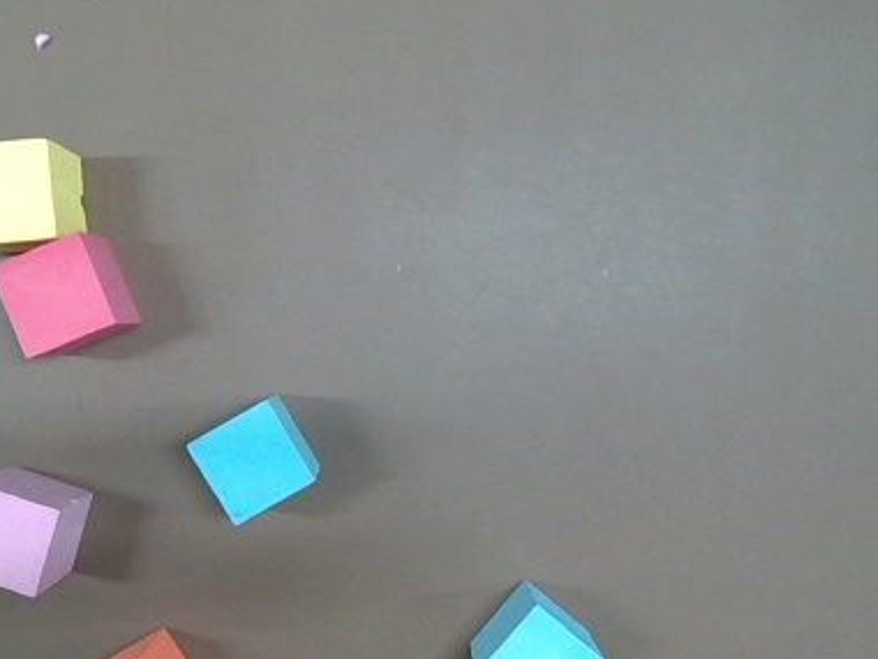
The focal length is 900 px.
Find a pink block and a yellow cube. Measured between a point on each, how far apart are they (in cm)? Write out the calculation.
Pink block: pixel (65, 297), depth ~ 54.1 cm
Yellow cube: pixel (15, 193), depth ~ 53.4 cm
Gap in the image plane ~ 6.8 cm
Depth gap = 54.1 - 53.4 = 0.7 cm
Straight-line distance = sqrt(gap in the image plane**2 + depth gap**2) = sqrt(6.8**2 + 0.7**2) = 6.8 cm
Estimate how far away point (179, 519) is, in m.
0.620
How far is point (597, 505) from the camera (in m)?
0.618
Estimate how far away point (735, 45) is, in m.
0.576
